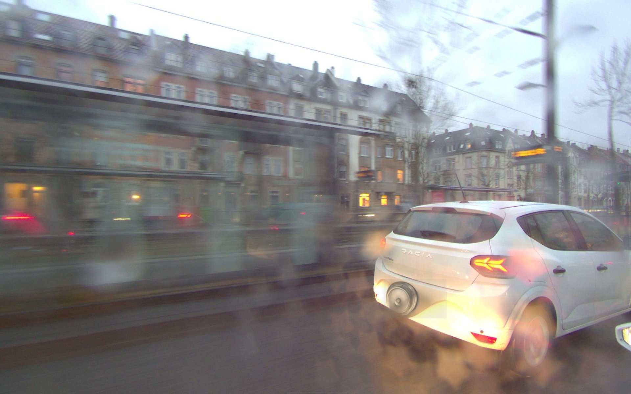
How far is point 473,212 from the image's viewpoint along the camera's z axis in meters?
2.82

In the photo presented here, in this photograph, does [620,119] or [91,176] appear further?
[620,119]

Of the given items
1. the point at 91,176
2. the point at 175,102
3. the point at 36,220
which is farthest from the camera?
the point at 36,220

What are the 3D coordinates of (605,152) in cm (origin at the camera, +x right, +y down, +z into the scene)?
(1208, -189, 1362)

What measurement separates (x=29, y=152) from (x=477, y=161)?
65608 mm

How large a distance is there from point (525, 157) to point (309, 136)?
9.78m

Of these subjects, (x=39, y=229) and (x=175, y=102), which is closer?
(x=175, y=102)

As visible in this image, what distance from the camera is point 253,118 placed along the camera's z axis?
489 cm

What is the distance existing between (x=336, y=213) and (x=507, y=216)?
3.09m

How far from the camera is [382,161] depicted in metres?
47.2

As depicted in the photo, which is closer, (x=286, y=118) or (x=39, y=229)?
(x=286, y=118)

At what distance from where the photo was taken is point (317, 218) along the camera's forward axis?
20.0 ft

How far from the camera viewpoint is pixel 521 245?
9.32 feet

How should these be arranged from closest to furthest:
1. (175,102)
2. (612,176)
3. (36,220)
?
(175,102) → (36,220) → (612,176)

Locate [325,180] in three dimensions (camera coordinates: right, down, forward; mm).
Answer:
(136, -331, 5937)

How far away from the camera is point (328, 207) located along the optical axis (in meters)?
5.82

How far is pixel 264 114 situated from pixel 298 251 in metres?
2.23

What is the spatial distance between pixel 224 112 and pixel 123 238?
2109 millimetres

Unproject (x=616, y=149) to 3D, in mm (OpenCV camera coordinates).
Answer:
(12290, -1981, 13304)

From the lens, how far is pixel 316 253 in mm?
5852

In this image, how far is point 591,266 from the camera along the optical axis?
3442 mm

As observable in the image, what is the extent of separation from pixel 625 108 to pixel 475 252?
15.7 meters

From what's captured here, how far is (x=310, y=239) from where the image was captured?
6028 millimetres
